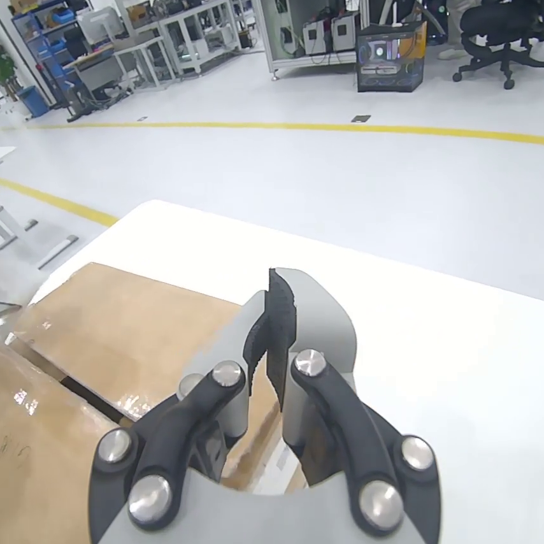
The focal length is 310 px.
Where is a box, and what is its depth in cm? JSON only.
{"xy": [390, 62], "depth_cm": 225.3}
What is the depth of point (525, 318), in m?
0.35
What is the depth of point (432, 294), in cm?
40.8
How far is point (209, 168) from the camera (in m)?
2.24
